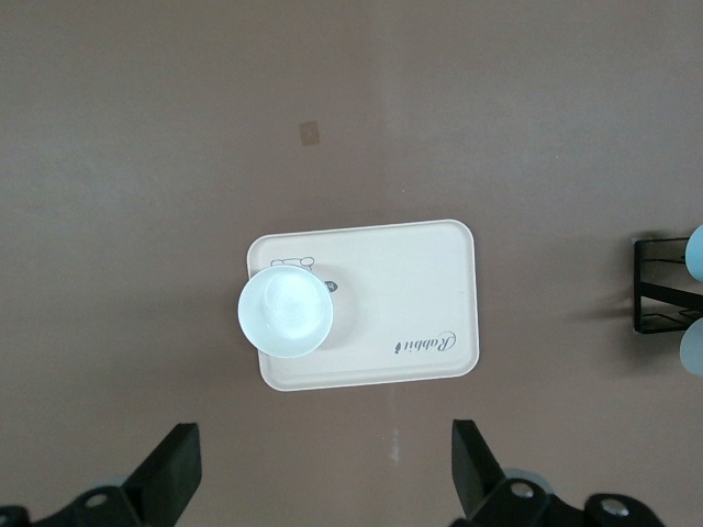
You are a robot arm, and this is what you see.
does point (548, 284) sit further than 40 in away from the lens No
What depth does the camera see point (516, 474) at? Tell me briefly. Approximately 24.5 in.
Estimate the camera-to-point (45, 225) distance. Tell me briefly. 22.6 in or so.
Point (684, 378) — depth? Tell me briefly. Maybe 23.8 in.
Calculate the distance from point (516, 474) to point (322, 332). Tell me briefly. Roughly 14.4 in.
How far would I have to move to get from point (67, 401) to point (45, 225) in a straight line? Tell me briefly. About 9.9 in.
